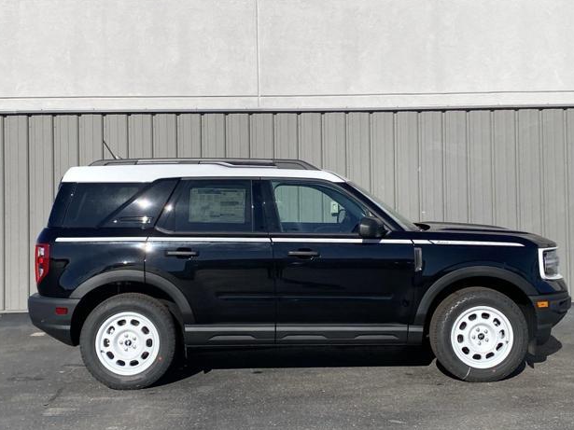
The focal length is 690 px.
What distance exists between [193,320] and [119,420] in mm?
1091

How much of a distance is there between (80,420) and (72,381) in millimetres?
1166

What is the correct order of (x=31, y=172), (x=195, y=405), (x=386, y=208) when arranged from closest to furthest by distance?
(x=195, y=405) → (x=386, y=208) → (x=31, y=172)

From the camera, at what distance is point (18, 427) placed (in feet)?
16.2

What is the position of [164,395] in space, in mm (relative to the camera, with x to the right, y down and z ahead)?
(-1015, 1503, 5703)

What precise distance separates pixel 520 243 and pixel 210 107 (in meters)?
5.12

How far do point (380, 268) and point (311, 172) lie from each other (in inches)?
41.4

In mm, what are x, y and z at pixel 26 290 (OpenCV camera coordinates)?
(-3595, 1044, 9491)

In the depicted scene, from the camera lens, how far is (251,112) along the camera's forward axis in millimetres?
9646

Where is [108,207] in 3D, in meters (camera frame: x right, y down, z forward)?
(-1.54, -0.06, 5.96)

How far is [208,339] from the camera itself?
5868mm

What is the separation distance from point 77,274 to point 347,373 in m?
2.56

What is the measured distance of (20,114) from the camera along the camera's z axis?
9.58 metres

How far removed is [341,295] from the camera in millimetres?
5884

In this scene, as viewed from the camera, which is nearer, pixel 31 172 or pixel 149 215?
pixel 149 215

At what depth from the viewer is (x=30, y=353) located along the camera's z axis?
7.36 m

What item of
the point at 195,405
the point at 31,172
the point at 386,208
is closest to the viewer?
the point at 195,405

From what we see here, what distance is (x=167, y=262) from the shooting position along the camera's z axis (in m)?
5.82

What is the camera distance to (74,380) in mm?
6238

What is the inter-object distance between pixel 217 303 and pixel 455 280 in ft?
6.76

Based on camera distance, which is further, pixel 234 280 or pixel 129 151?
pixel 129 151

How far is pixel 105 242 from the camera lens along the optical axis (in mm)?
5840
